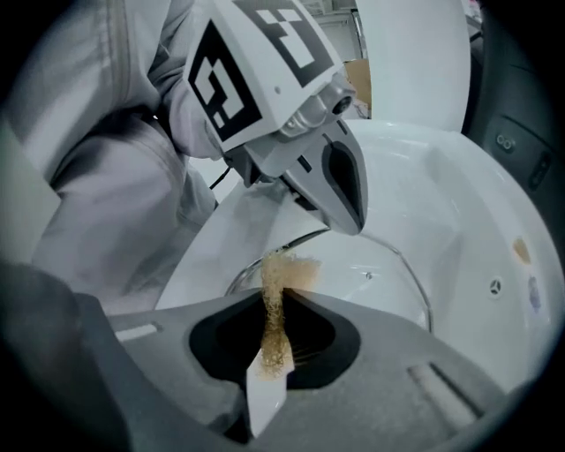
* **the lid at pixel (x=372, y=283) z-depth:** 18.6 centimetres.
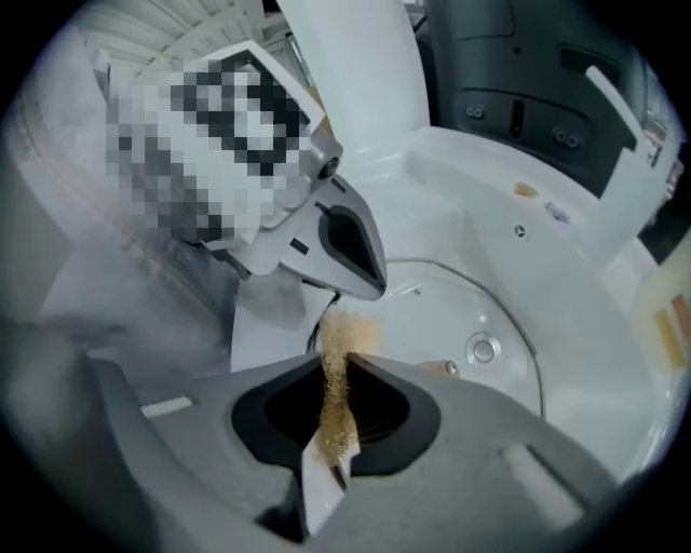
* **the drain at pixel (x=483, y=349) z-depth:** 18.7 centimetres.
